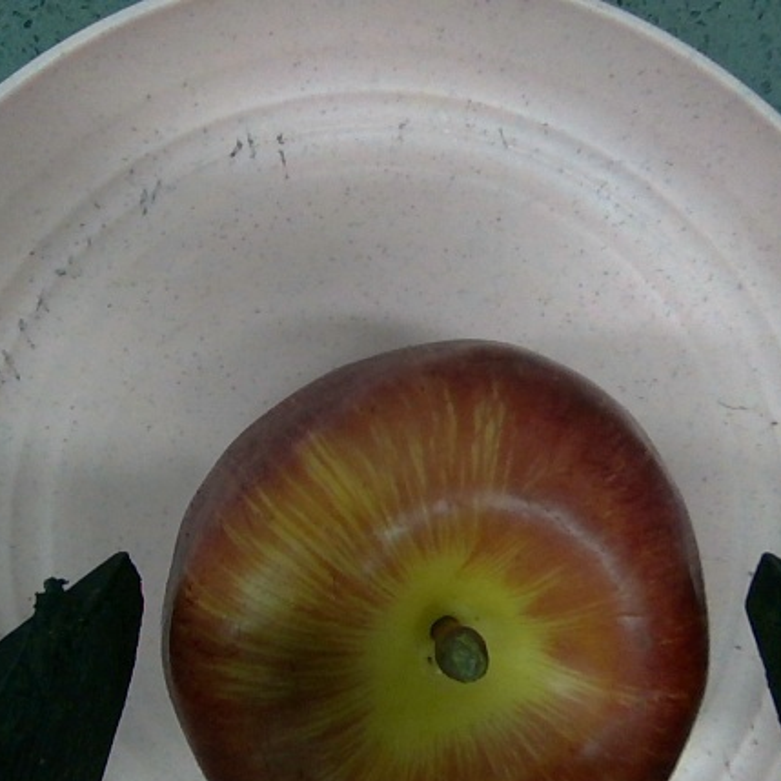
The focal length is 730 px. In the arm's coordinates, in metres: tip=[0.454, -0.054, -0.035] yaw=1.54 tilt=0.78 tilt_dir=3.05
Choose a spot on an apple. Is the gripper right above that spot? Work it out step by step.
Apple: at (436, 619)
Where the gripper would land: (441, 580)
Offset right in the image ≈ -0.004 m
Offset up in the image ≈ -0.006 m
Image right, in the arm's axes = (cos(yaw), sin(yaw)) = (cos(1.54), sin(1.54)) = (0.031, 1.000)
Image up, in the arm's axes = (-sin(yaw), cos(yaw)) = (-1.000, 0.031)
Move = offset right · image right + offset up · image up = -0.004 · (0.031, 1.000) + (-0.006) · (-1.000, 0.031) = (0.006, -0.004) m
Goal = tip + move = (0.454, -0.054) + (0.006, -0.004) = (0.460, -0.058) m
Distance to move = √(0.006² + (-0.004)²) = 0.007 m
Lined up (within 0.02 m)? 0.007 < 0.02, so yes
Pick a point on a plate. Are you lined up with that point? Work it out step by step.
Plate: at (334, 201)
Where the gripper would land: (441, 580)
Offset right in the image ≈ -0.016 m
Offset up in the image ≈ 0.085 m
Image right, in the arm's axes = (cos(yaw), sin(yaw)) = (cos(1.54), sin(1.54)) = (0.031, 1.000)
Image up, in the arm's axes = (-sin(yaw), cos(yaw)) = (-1.000, 0.031)
Move = offset right · image right + offset up · image up = -0.016 · (0.031, 1.000) + 0.085 · (-1.000, 0.031) = (-0.085, -0.013) m
Goal = tip + move = (0.454, -0.054) + (-0.085, -0.013) = (0.369, -0.067) m
Distance to move = √((-0.085)² + (-0.013)²) = 0.086 m
Lined up (within 0.02 m)? 0.086 ≥ 0.02, so no
